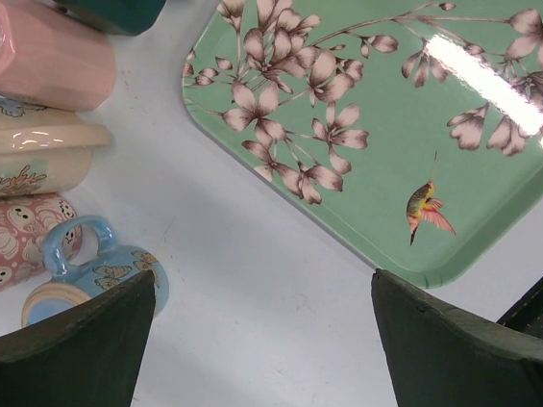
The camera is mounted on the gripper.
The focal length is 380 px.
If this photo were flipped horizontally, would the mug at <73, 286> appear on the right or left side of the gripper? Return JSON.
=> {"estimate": "right"}
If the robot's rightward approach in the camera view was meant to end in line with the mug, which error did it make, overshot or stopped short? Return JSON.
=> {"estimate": "overshot"}
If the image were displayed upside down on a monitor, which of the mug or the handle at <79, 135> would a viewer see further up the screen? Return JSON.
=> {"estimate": "the mug"}
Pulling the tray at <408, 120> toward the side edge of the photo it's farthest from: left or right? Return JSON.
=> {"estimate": "left"}
